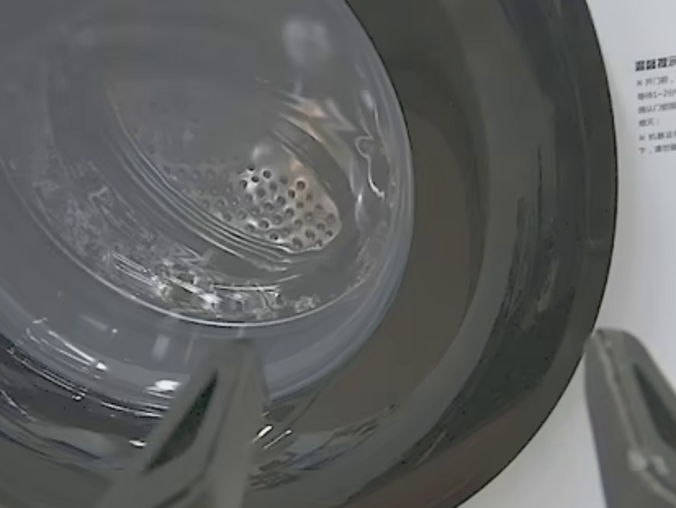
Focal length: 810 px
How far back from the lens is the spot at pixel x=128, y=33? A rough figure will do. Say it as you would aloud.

four hundred sixteen millimetres

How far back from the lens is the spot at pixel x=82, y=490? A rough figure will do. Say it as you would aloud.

four hundred sixty-eight millimetres

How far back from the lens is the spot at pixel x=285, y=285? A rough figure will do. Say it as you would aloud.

four hundred forty-four millimetres

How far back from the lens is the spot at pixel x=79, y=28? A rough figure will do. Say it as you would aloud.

four hundred twenty-one millimetres

